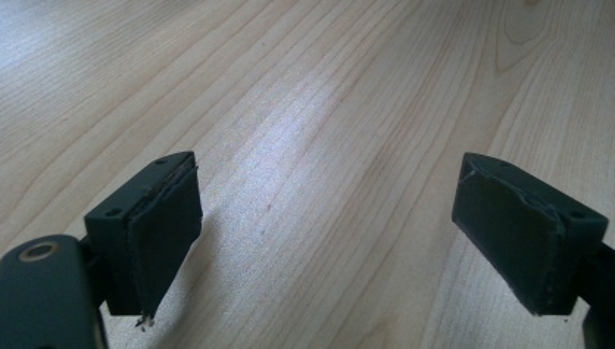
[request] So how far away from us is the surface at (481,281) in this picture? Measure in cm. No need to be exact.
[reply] 11 cm
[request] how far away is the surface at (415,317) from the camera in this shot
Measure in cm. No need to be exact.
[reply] 11 cm
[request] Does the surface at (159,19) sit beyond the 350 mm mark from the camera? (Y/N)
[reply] N
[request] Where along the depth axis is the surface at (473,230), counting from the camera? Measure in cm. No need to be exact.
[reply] 9 cm
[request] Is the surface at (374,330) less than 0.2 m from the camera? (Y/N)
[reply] Y
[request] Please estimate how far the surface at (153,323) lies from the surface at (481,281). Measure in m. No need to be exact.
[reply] 0.11 m
